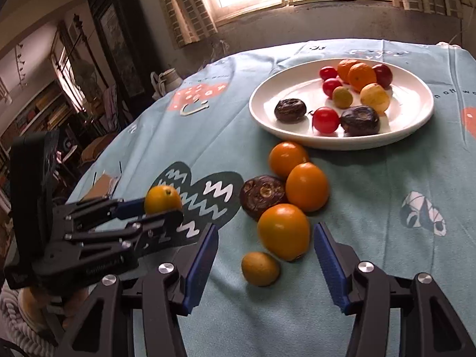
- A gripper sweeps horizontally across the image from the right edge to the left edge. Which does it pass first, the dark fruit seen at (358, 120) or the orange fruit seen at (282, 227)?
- The dark fruit
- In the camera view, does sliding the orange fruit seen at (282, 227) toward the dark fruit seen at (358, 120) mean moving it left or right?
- Right
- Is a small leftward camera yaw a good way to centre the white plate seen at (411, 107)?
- No
